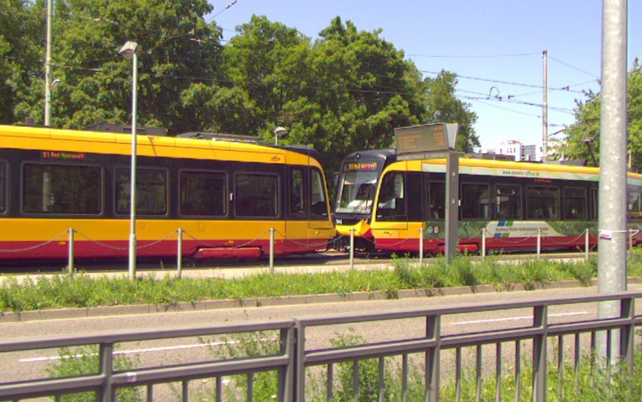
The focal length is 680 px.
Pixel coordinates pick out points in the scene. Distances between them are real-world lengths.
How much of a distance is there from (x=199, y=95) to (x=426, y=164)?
20009mm

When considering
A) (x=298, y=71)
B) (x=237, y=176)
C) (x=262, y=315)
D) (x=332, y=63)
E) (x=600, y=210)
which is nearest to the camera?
(x=600, y=210)

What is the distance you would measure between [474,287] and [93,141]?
375 inches

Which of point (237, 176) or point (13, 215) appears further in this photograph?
point (237, 176)

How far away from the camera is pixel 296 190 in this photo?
20.3 metres

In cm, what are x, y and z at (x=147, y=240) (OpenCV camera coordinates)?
(-452, 98, 1733)

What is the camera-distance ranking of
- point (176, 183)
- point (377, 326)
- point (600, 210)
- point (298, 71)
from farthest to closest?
point (298, 71)
point (176, 183)
point (377, 326)
point (600, 210)

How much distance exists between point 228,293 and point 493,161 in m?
16.2

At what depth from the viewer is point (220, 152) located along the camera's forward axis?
1869 centimetres

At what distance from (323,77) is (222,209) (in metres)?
30.0

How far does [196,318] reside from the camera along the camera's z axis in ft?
30.9

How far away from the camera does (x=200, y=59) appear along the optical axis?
42.9m

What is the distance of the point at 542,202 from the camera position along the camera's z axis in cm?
3045

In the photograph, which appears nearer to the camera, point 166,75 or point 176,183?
point 176,183

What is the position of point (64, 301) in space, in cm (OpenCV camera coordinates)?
(-385, 146, 985)

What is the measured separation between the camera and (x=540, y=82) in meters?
42.5

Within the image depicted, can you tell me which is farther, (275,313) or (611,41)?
(275,313)

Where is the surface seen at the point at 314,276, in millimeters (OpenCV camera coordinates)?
(-168, 1358, 12926)

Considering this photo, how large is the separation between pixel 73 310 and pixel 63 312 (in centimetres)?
17

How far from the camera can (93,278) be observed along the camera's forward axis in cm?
1084

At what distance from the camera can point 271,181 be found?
19719 millimetres

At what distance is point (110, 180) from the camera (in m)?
16.7

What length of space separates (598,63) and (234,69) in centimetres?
4369
